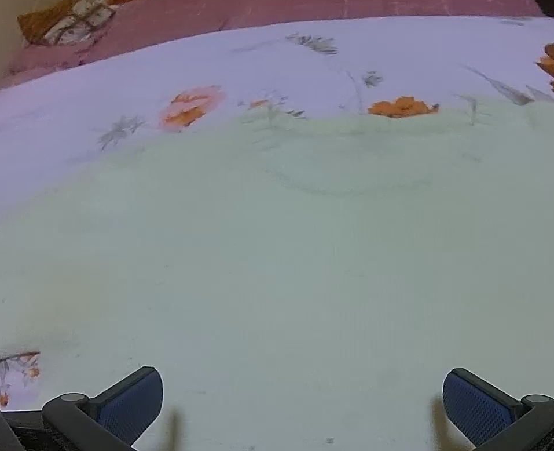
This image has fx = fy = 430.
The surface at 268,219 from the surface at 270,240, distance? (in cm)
~1.4 cm
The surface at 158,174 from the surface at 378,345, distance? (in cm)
~18.1 cm
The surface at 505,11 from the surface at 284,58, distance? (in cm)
~107.9 cm
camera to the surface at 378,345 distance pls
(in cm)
~16.4 cm
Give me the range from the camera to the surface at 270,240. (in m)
~0.214 m
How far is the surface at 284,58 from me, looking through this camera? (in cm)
~35.4 cm
